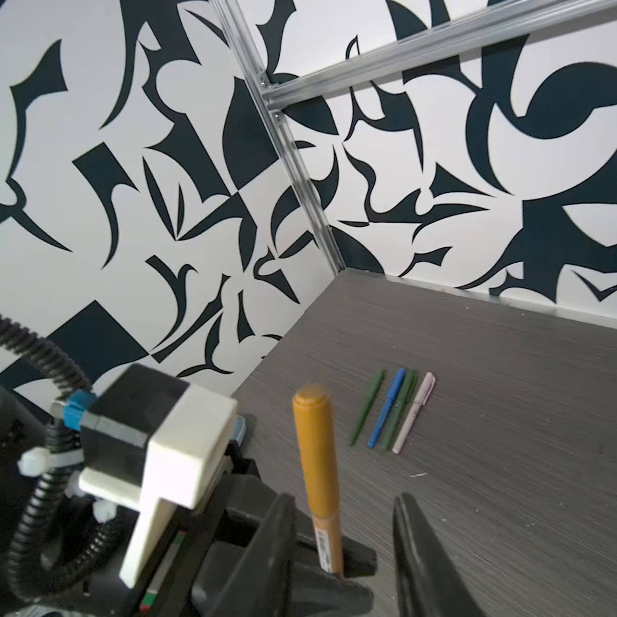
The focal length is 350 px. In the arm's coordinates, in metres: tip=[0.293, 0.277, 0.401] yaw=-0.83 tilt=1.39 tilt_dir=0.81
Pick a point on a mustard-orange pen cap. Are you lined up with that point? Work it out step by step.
Mustard-orange pen cap: pixel (313, 427)
Going straight down, the gripper lands: below the image
Offset right in the image ≈ -0.008 m
Offset up in the image ≈ 0.022 m
Image right, in the arm's axes = (cos(yaw), sin(yaw)) = (cos(-0.83), sin(-0.83)) = (0.675, -0.738)
Image up, in the arm's axes = (-sin(yaw), cos(yaw)) = (0.738, 0.675)
Move = offset right * image right + offset up * image up = -0.008 * (0.675, -0.738) + 0.022 * (0.738, 0.675) = (0.011, 0.021) m
Target = tip + move = (0.293, 0.277) + (0.011, 0.021) = (0.304, 0.298) m
Length of the move = sqrt(0.011^2 + 0.021^2) = 0.024 m
Lined up (within 0.02 m)? 0.024 >= 0.02, so no
